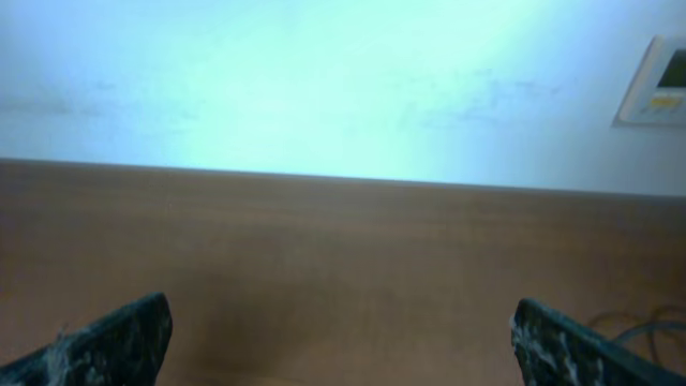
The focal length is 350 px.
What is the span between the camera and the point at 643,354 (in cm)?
37.9

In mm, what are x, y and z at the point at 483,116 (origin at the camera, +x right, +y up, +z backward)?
(238, 124, -572)

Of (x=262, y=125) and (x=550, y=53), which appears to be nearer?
(x=550, y=53)

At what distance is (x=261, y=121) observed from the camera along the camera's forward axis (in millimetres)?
634

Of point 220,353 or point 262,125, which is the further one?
point 262,125

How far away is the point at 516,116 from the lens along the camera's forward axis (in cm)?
56.5

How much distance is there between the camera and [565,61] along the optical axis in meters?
0.505

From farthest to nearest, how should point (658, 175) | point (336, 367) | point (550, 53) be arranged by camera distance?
1. point (658, 175)
2. point (550, 53)
3. point (336, 367)

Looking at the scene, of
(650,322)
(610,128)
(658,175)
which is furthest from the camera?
(658,175)

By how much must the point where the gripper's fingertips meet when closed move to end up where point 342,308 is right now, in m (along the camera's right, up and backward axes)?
(0.003, -0.112, -0.344)

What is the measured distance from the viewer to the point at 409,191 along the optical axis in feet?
2.068

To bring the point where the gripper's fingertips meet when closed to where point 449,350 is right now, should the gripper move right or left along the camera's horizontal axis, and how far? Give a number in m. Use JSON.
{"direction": "right", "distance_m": 0.124}

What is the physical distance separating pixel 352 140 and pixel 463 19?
0.850 feet

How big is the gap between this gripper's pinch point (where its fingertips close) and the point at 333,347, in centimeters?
33.4

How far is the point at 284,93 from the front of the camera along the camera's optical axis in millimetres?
597

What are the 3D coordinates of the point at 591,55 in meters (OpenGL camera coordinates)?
(0.361, 0.196, -0.495)

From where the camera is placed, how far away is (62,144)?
726mm

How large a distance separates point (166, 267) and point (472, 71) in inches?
21.37

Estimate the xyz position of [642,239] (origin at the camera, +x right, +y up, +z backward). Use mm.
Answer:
(452, -72, -514)

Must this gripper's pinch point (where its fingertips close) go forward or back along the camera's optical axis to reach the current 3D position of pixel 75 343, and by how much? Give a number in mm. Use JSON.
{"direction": "back", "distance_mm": 28}

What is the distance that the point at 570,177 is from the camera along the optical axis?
616mm

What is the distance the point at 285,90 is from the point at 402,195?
27.3cm

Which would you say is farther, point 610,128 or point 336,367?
point 610,128

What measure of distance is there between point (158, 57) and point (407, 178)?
489 mm

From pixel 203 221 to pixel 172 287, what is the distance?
135 millimetres

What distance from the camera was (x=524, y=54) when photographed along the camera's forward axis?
0.507m

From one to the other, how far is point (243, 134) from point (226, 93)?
81 millimetres
